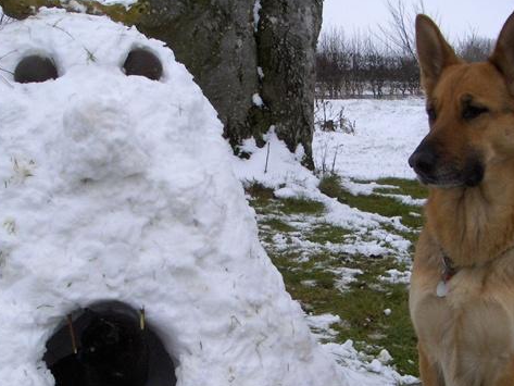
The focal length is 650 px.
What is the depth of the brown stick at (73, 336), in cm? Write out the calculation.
Opposite edges: (68, 314), (76, 354)
Physical size ≈ 19.4 cm
Size in the image = sqrt((76 - 68)^2 + (354 - 314)^2) = 41 px
Distance = focal length * physical size / size in the image = 650 * 19.4 / 41 = 307.6 cm
